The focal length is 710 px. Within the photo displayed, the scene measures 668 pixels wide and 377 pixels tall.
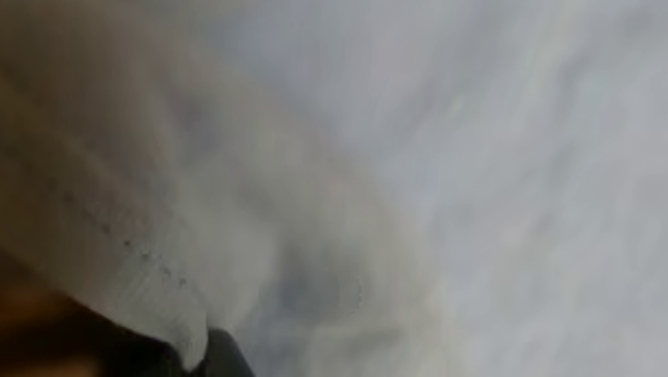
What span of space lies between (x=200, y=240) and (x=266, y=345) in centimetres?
2.0

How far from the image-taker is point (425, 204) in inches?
4.86

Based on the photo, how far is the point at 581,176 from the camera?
0.14 metres

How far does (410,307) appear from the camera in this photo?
12.4 cm

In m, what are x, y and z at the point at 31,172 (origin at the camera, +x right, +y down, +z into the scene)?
(-0.043, -0.002, 0.096)

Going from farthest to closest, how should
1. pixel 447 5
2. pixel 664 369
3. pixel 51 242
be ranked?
pixel 664 369
pixel 447 5
pixel 51 242

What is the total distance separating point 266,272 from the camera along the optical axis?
0.11 metres

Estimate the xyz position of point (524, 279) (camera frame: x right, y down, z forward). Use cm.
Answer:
(3.2, 1.5, 13.4)

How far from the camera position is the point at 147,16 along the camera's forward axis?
3.92 inches

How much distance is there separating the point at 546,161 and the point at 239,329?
0.06m

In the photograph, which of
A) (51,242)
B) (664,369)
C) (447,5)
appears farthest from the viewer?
(664,369)

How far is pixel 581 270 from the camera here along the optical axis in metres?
0.14

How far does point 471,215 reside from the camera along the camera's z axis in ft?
0.42

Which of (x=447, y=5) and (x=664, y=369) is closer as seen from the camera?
(x=447, y=5)

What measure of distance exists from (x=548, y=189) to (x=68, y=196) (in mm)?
82

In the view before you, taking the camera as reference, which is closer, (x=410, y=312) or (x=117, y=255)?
(x=117, y=255)

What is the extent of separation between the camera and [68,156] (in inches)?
3.83

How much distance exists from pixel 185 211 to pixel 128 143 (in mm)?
13

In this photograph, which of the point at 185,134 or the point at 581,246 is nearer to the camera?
the point at 185,134

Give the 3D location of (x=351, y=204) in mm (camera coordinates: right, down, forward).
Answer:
(2, 2, 117)

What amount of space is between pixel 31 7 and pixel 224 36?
0.094ft

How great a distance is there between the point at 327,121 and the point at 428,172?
0.02 m

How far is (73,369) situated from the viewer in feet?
0.34
